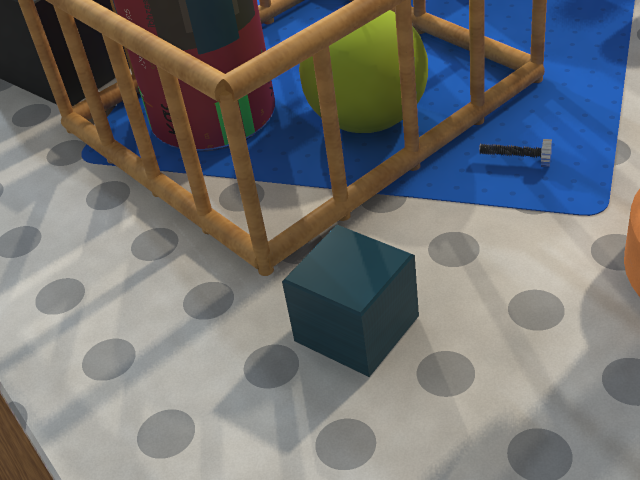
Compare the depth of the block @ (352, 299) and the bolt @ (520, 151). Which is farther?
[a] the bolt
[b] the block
[a] the bolt
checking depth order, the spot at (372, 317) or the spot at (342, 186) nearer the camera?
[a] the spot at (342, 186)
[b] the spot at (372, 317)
[b] the spot at (372, 317)
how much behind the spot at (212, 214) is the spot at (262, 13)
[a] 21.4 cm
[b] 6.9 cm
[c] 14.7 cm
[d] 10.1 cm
[c] 14.7 cm
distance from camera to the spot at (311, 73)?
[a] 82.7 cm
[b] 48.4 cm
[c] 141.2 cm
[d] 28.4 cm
[b] 48.4 cm
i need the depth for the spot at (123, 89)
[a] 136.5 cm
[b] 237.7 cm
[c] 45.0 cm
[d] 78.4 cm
[c] 45.0 cm
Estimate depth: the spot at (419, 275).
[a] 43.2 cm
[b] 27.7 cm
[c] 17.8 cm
[a] 43.2 cm
